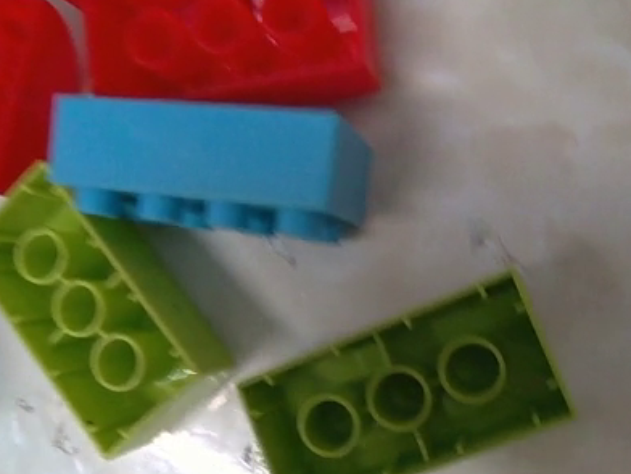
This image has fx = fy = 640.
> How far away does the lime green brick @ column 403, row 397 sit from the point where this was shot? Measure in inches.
5.3
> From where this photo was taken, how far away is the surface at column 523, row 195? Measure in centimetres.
14.3
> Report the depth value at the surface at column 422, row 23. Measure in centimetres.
15.3
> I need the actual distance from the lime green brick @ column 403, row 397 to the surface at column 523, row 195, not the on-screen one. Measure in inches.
2.1
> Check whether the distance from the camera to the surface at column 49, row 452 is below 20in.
yep
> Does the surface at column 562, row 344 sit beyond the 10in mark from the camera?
nope
